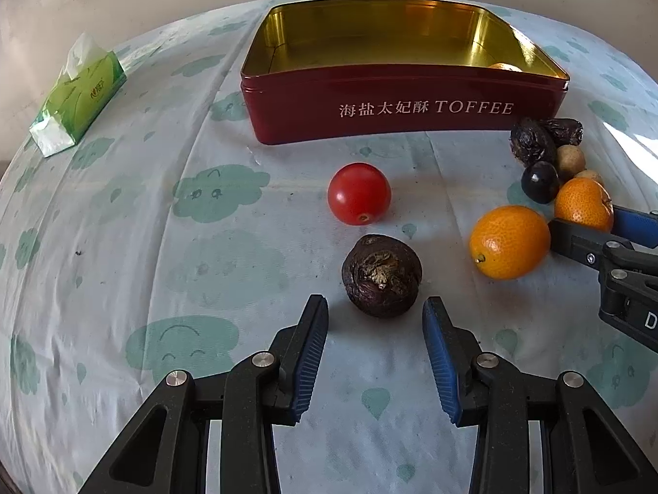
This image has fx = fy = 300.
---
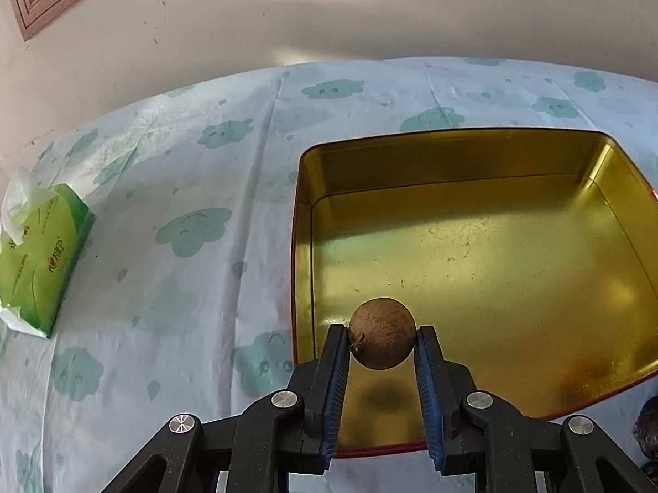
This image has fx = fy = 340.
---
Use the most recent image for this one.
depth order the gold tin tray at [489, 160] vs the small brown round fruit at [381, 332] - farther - the gold tin tray
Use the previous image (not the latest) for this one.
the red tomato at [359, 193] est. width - 1.2 inches
